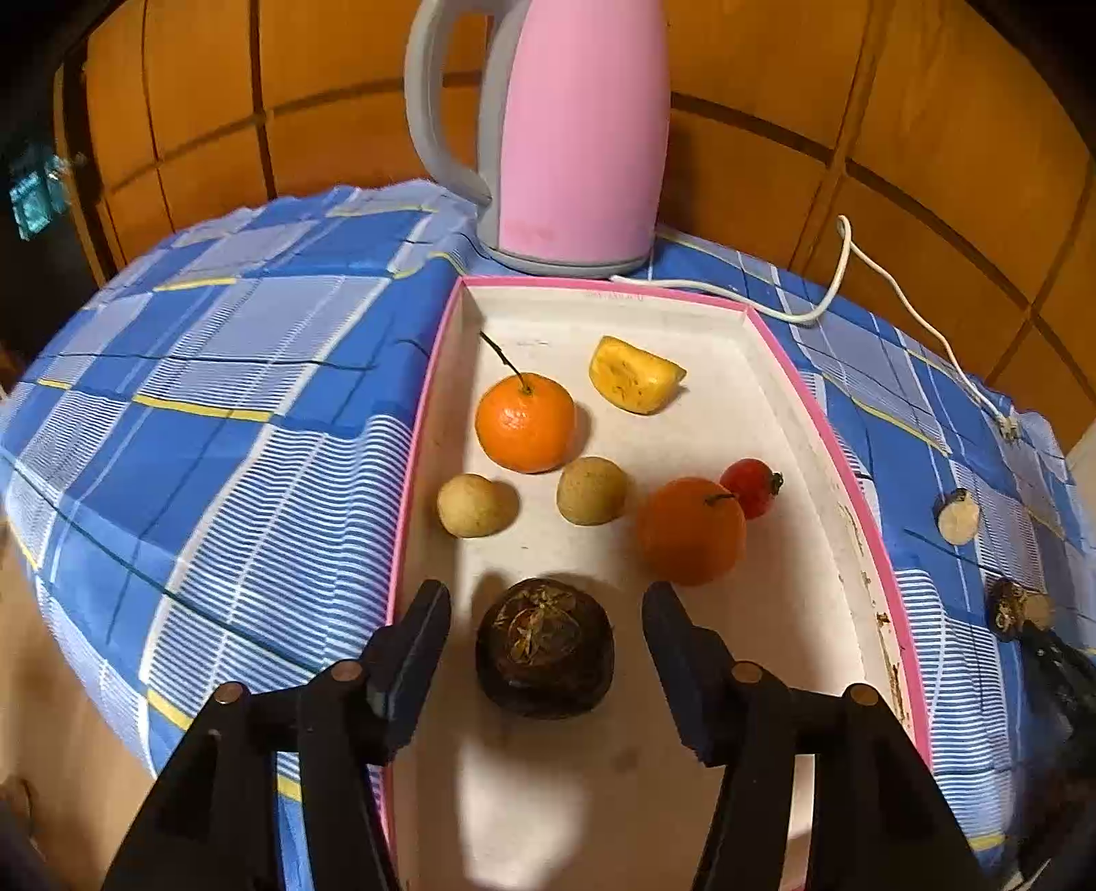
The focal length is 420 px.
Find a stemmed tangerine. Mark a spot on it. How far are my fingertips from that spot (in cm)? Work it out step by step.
Where the fingertips would meet: at (543, 588), depth ≈ 13.1 cm
Stemmed tangerine: at (526, 424), depth ≈ 15.6 cm
Ahead = object depth - fingertip depth = 15.6 - 13.1 = 2.5 cm
Right of the fingertips ≈ -0.6 cm
Down from the fingertips ≈ -5.5 cm
Distance = √(ahead² + right² + down²) = √(2.5² + (-0.6)² + (-5.5)²) = 6.1 cm
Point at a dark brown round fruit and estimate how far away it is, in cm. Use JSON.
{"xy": [544, 648], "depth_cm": 10.9}
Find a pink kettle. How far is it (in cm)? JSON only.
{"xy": [575, 131], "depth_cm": 19.6}
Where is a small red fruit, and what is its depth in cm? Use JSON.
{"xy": [752, 485], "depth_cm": 15.7}
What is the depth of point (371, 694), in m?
0.069
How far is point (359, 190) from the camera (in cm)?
42.6
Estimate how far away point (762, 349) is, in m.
0.223
